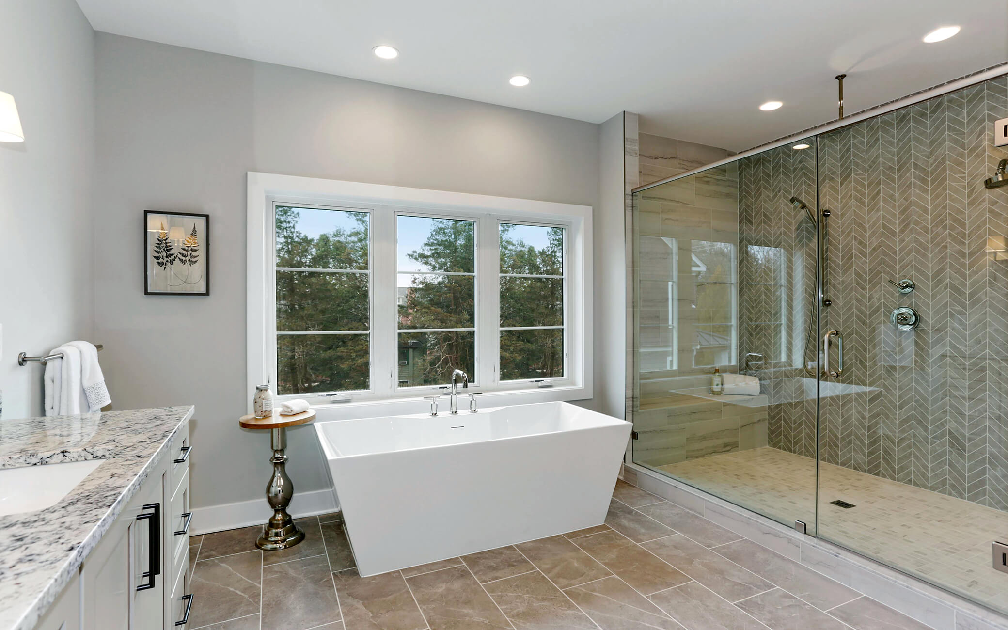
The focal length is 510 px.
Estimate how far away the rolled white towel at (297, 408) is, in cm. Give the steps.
Endpoints: (280, 410), (309, 404)
Actual size ≈ 16.8 cm
Size in the image = sqrt((309 - 280)^2 + (410 - 404)^2) = 30 px
Depth = focal length * actual size / size in the image = 510 * 16.8 / 30 = 285.6 cm
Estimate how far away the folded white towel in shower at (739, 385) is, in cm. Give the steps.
Endpoints: (723, 383), (760, 385)
Actual size ≈ 23.0 cm
Size in the image = sqrt((760 - 723)^2 + (385 - 383)^2) = 37 px
Depth = focal length * actual size / size in the image = 510 * 23.0 / 37 = 317.0 cm
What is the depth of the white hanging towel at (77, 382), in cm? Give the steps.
Endpoints: (77, 340), (77, 413)
Actual size ≈ 30.0 cm
Size in the image = 413 - 340 = 73 px
Depth = focal length * actual size / size in the image = 510 * 30.0 / 73 = 209.6 cm
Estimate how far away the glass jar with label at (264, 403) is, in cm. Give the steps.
Endpoints: (262, 384), (263, 417)
Actual size ≈ 18.3 cm
Size in the image = sqrt((263 - 262)^2 + (417 - 384)^2) = 33 px
Depth = focal length * actual size / size in the image = 510 * 18.3 / 33 = 282.8 cm
